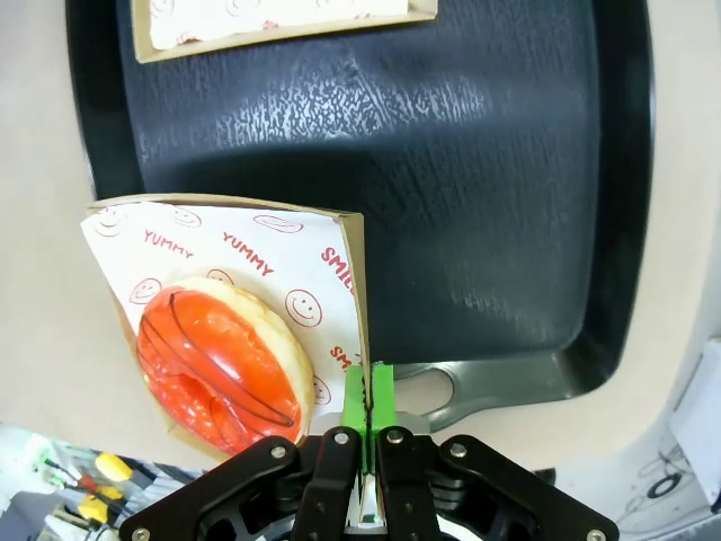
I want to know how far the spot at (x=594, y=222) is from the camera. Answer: I'd estimate 196 mm.
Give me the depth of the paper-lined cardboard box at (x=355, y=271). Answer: About 140 mm from the camera.
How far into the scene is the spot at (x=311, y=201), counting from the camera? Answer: Roughly 205 mm from the viewpoint.
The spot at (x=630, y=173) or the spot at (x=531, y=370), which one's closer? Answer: The spot at (x=630, y=173) is nearer the lens.
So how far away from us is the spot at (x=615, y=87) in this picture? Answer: Depth: 158 mm.
